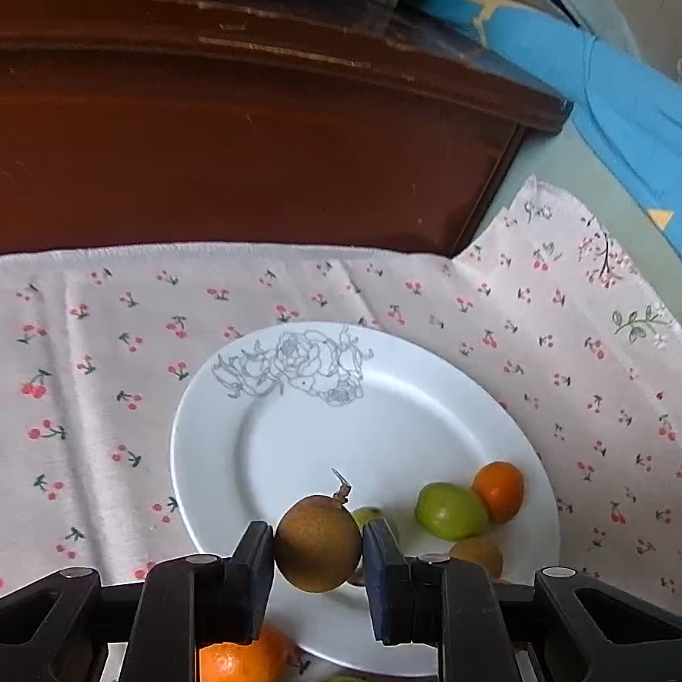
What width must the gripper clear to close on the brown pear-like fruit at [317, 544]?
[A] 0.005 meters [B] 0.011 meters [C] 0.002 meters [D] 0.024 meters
D

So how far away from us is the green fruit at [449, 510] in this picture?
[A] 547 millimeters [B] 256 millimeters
B

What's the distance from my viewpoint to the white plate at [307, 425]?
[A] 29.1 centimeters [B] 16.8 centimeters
A

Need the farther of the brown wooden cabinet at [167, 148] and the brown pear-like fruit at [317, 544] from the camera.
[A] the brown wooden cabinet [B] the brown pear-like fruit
A

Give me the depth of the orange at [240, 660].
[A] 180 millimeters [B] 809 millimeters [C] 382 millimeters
A

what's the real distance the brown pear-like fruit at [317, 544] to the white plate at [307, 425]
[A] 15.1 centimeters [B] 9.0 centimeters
A

